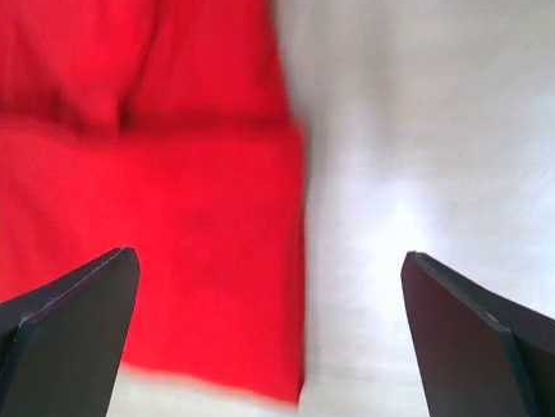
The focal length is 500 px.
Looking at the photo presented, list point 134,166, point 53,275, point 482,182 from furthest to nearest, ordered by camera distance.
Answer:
point 53,275, point 134,166, point 482,182

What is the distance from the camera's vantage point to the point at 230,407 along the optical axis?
14.56 inches

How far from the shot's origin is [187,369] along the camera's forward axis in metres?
0.35

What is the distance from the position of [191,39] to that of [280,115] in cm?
6.9

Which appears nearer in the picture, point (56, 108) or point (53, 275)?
point (56, 108)

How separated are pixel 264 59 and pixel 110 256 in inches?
7.14

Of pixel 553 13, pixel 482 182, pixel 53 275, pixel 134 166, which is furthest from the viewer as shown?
pixel 53 275

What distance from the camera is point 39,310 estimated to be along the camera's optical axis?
0.304ft

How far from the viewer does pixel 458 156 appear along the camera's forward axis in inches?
10.81

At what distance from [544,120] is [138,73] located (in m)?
0.23

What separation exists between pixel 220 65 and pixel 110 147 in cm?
9.5

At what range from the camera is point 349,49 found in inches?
10.83

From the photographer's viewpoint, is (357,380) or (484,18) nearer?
(484,18)

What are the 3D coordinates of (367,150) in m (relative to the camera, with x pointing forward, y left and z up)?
(0.288, -0.052, 0.034)

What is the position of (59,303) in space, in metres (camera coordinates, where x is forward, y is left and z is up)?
(0.097, 0.042, -0.018)

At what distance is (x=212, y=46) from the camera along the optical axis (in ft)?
0.94

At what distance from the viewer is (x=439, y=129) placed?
274mm

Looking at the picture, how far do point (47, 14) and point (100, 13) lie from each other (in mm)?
37

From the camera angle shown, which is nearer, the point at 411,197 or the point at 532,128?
the point at 532,128

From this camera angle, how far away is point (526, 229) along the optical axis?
275mm

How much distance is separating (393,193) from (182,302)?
160mm

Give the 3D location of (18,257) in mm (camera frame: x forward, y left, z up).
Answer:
(364, 189, -36)

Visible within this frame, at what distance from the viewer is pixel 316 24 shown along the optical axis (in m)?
0.28
